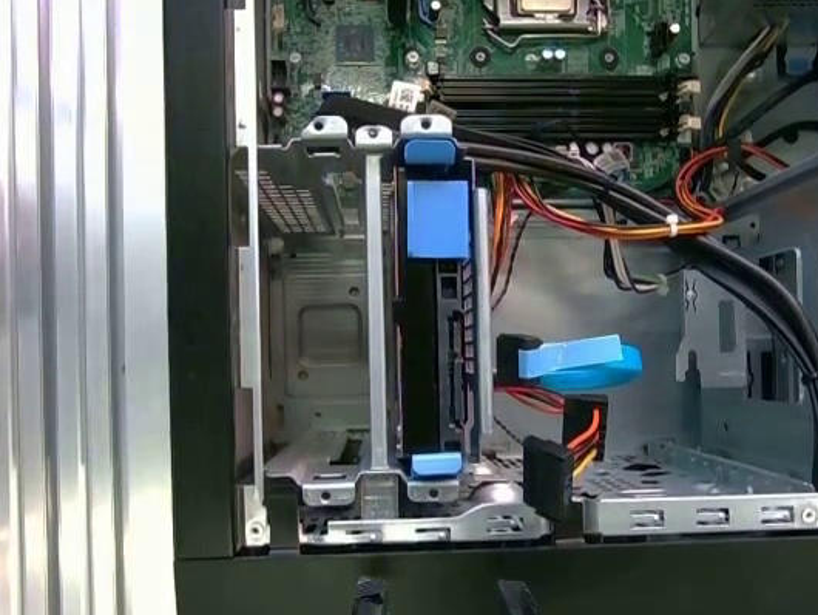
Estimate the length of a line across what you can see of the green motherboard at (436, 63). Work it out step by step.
Physical span ≈ 23.9 cm
Opposite edges: (272, 63), (690, 63)
Span in the image = 690 - 272 = 418 px
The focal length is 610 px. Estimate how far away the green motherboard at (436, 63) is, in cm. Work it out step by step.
Depth = focal length * physical span / span in the image = 610 * 23.9 / 418 = 34.9 cm
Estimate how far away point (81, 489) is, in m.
0.356
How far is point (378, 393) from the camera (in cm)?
20.7
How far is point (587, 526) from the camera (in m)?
0.198
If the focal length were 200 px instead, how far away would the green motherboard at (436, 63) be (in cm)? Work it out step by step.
Depth = focal length * physical span / span in the image = 200 * 23.9 / 418 = 11.4 cm
